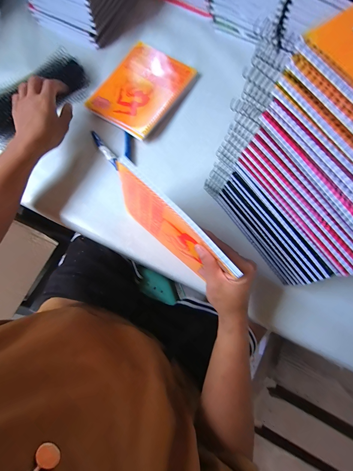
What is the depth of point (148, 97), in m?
0.450
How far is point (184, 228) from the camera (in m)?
0.324
